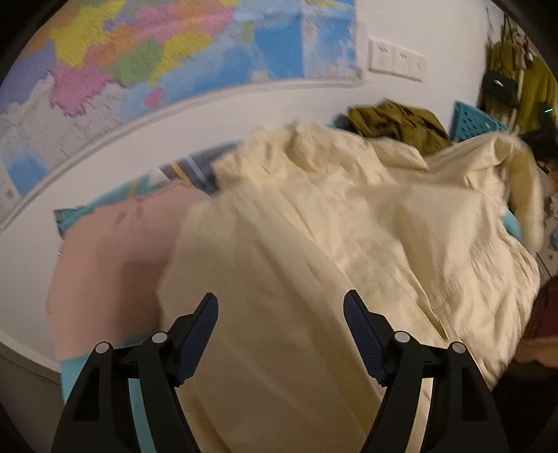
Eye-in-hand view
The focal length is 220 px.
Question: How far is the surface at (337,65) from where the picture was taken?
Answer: 304 millimetres

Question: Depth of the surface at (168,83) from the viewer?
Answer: 226 millimetres

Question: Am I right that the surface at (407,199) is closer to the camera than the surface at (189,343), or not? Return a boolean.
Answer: false

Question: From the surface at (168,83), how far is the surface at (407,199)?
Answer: 381 millimetres

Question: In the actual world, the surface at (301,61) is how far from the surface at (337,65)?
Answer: 80 millimetres

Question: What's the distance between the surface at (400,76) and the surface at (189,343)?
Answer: 627 millimetres

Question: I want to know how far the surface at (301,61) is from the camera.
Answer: 280 millimetres

